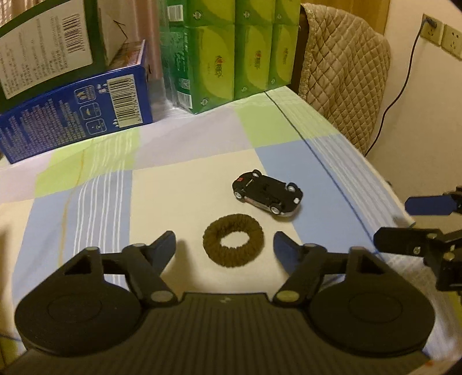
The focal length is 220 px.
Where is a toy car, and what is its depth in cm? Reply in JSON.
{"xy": [267, 197], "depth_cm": 18.7}
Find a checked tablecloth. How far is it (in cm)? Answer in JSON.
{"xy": [95, 202], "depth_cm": 19.4}
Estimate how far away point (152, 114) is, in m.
0.31
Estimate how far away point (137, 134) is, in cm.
27.0
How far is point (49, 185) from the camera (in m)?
0.20
